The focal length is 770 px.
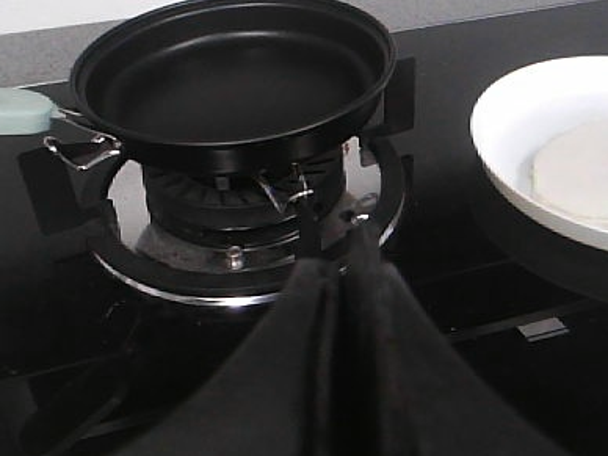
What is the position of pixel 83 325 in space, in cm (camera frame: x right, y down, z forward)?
(-10.3, 4.5, 37.7)

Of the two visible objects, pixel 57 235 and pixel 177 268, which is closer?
pixel 177 268

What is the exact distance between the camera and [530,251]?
15.62 inches

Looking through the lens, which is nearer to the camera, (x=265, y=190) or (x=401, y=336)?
(x=401, y=336)

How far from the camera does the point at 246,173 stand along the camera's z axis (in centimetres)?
35.1

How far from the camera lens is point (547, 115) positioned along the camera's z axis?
48.4 centimetres

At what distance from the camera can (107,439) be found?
1.079 feet

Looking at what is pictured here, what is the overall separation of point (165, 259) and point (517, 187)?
0.20m

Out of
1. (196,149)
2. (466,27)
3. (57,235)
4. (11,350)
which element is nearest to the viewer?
(196,149)

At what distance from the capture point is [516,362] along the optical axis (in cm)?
34.4

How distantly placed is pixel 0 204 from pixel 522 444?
1.421ft

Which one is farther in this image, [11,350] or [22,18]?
[22,18]

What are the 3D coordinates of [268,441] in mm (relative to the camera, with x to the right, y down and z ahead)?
(-3, 17, 66)

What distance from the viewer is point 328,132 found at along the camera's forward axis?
0.35 metres

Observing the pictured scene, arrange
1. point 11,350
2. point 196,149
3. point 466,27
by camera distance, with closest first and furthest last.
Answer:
1. point 196,149
2. point 11,350
3. point 466,27

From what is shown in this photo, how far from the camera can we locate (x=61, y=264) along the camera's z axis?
0.41 meters

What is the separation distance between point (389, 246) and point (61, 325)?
16.4 cm

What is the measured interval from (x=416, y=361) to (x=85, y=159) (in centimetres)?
33.2

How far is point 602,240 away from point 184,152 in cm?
21.1

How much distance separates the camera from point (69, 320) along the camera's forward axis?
38.0 centimetres

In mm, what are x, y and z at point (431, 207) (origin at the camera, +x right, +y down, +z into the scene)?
(72, -11, 429)

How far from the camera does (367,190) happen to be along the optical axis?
42.8 cm
